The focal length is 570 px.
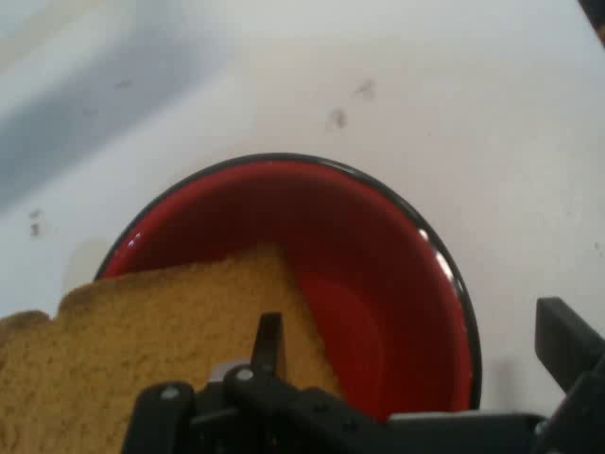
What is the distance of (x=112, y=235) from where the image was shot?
30.7 cm

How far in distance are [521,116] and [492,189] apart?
37mm

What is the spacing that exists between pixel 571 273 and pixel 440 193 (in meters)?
0.065

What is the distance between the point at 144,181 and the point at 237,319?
0.127 m

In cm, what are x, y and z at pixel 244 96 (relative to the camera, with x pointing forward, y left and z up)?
(30.7, 3.2, 7.0)

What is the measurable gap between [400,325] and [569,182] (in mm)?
98

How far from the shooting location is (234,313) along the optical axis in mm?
218

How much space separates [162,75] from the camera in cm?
32.4

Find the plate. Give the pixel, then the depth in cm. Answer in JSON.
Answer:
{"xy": [377, 283], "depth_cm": 25.4}

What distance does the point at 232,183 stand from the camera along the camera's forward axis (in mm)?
241

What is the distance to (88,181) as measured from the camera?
0.319 m

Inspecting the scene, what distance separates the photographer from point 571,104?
262 mm

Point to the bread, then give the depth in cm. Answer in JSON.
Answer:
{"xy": [161, 350], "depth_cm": 20.3}

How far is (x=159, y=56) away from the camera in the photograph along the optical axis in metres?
0.328

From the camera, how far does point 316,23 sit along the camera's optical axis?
0.307 m

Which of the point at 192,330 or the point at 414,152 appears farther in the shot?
the point at 414,152

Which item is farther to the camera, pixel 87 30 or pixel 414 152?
pixel 87 30

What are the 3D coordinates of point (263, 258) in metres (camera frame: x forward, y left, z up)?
(0.248, 0.017, -0.014)
